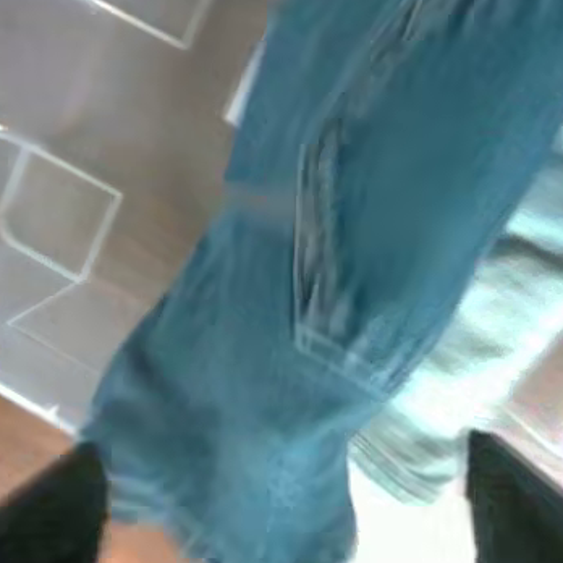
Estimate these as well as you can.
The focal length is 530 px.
(1) How far should the hand move laterally to line up with the container @ 26,136, in inches? Answer in a sentence.
Solution: Relative to the jaws, the side-to-side position of the container @ 26,136 is 6.6 inches left.
(2) In this picture, how far from the camera is the container @ 26,136, in inches? Answer in a sentence.
Solution: The camera sees the container @ 26,136 at a depth of 14.4 inches.
